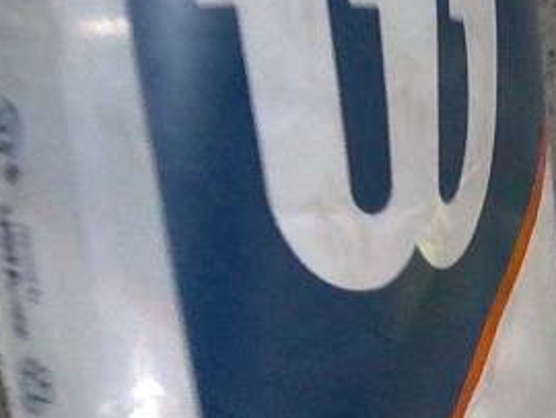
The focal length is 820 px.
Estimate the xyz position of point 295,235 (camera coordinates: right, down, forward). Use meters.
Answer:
(0.002, 0.002, 0.068)

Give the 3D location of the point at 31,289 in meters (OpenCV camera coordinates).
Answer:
(-0.018, 0.006, 0.063)

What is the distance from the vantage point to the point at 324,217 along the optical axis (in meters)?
0.070

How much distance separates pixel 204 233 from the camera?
0.212 feet

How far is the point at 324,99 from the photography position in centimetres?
7.1

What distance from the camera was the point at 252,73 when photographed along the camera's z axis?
0.067 meters

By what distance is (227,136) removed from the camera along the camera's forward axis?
66mm

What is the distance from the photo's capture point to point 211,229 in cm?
6.5

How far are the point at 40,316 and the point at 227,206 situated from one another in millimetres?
16

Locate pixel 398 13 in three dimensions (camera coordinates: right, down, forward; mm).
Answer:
(11, -18, 76)

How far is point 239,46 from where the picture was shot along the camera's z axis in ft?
0.220

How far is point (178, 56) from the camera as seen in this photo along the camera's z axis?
0.212 ft

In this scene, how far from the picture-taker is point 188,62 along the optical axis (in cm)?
6.5
